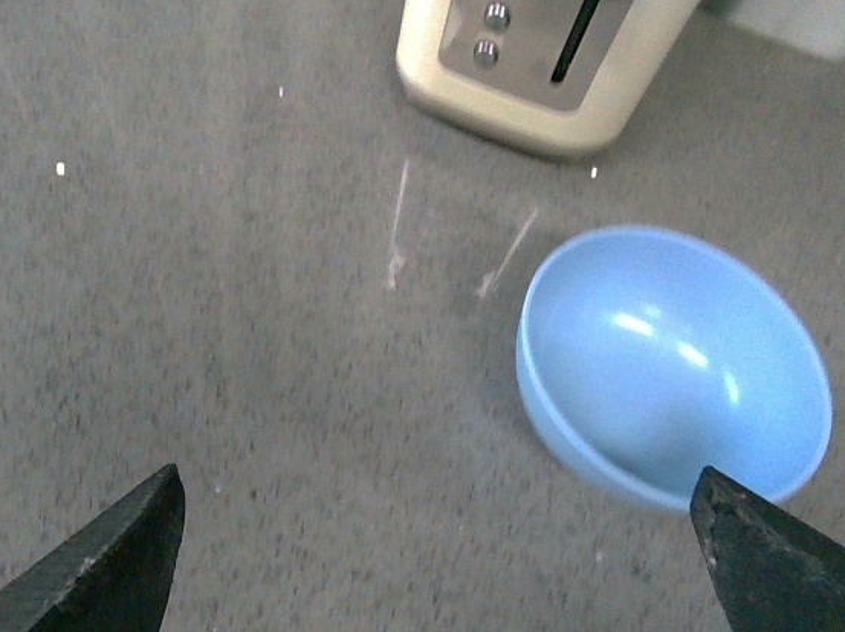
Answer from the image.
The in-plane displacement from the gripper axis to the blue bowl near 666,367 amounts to 14cm to the right and 9cm down.
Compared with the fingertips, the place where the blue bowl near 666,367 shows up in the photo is higher.
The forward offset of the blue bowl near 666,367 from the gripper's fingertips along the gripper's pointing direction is 19cm.
